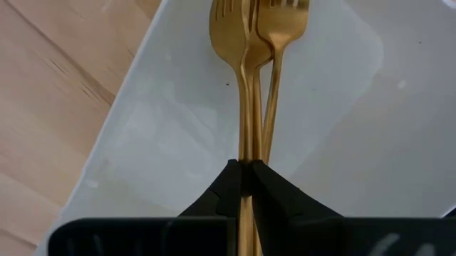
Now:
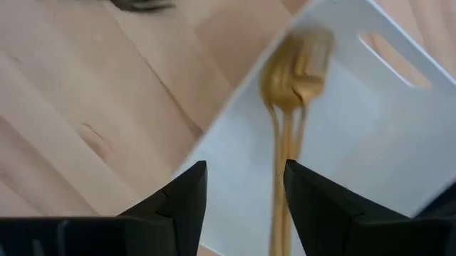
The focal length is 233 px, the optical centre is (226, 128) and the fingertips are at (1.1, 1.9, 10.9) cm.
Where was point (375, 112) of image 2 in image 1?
[376, 64]
